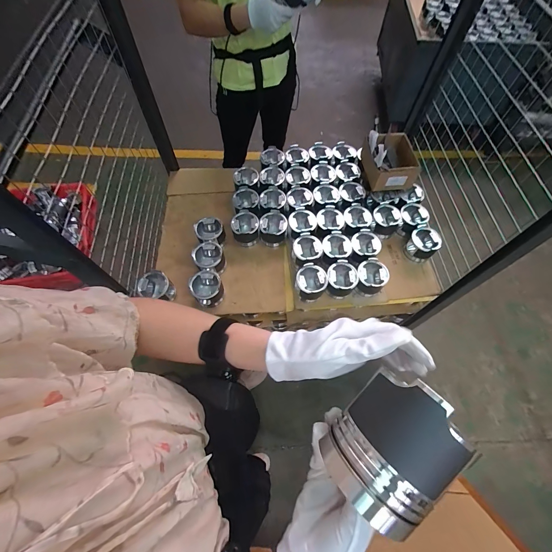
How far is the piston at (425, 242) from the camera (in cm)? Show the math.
Edges: (407, 258), (435, 230)
True size ≈ 13.9 cm
Size in the image = √((435 - 407)² + (258 - 230)²) = 40 px
Focal length ≈ 290 px
Distance = focal length · true size / size in the image = 290 · 13.9 / 40 = 100.8 cm
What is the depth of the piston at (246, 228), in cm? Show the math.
Edges: (245, 210), (245, 246)
True size ≈ 13.1 cm
Size in the image = 246 - 210 = 36 px
Distance = focal length · true size / size in the image = 290 · 13.1 / 36 = 105.5 cm
